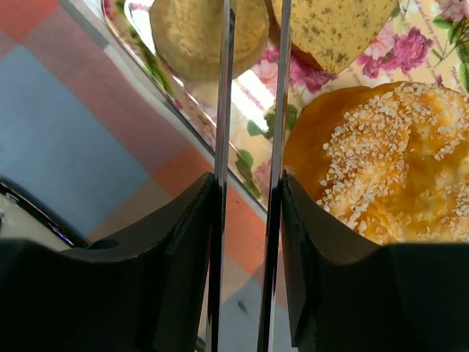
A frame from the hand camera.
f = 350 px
**To push the flowered tray at (430,41) off the farther of the photo's left and right edges, which side of it do I poke, left or right?**
right

**If this photo were rotated 90 degrees counterclockwise, would the round tan bun at (351,150) be below or above the bread at (186,13)?**
above

**If the bread at (186,13) were shoved straight away from the round tan bun at (351,150), which way would it slide in the camera's view, left or right?**
left

**Turn the image a quarter turn counterclockwise. Which of the round tan bun at (351,150) or the bread at (186,13) would then be further left?**
the bread

**Moving the flowered tray at (430,41) which way, left or right, would make it more off-centre in the picture?**
right

